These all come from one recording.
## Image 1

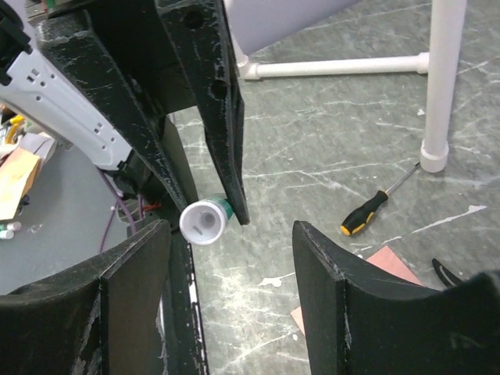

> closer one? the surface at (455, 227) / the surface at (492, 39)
the surface at (455, 227)
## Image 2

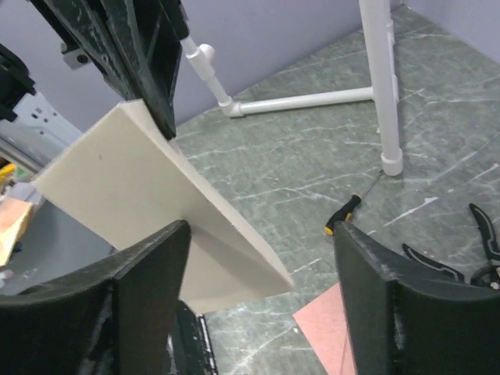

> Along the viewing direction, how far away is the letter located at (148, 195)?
149 mm
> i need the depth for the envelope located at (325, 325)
491 mm
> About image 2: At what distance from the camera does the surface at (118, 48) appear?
161 mm
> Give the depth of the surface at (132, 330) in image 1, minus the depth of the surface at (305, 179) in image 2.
-549 mm
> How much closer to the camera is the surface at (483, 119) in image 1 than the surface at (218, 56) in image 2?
303 mm
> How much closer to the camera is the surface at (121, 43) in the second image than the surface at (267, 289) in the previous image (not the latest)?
346 mm
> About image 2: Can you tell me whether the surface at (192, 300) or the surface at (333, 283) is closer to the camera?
the surface at (192, 300)
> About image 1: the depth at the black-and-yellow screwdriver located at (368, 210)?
486 mm
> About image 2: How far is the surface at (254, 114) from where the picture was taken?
806 mm
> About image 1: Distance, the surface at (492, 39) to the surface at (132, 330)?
701 mm
